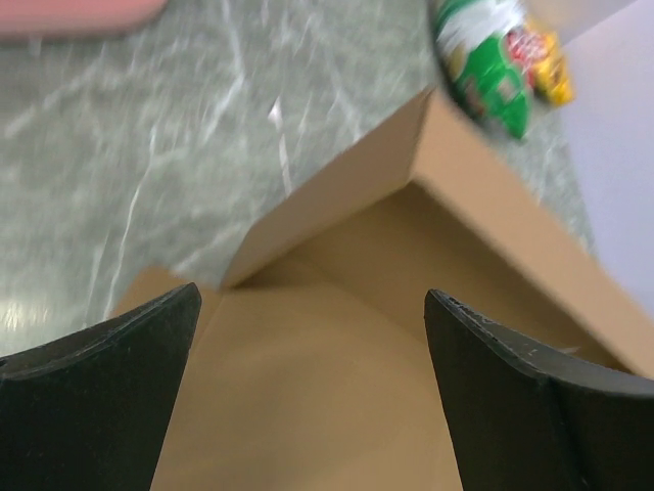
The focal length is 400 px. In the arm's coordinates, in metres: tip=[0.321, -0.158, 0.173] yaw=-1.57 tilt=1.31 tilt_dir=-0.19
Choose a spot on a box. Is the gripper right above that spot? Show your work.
Box: at (310, 391)
Where the gripper would land: (185, 340)
Error right in the image ≈ 0.101 m
Error up in the image ≈ -0.029 m
Image right, in the arm's axes = (cos(yaw), sin(yaw)) = (cos(-1.57), sin(-1.57)) = (0.001, -1.000)
Image up, in the arm's axes = (-sin(yaw), cos(yaw)) = (1.000, 0.001)
Move = error right × image right + error up × image up = 0.101 × (0.001, -1.000) + (-0.029) × (1.000, 0.001) = (-0.029, -0.101) m
Goal = tip + move = (0.321, -0.158) + (-0.029, -0.101) = (0.292, -0.259) m
Distance to move = √((-0.029)² + (-0.101)²) = 0.105 m
Lined up (within 0.02 m)? 0.105 ≥ 0.02, so no
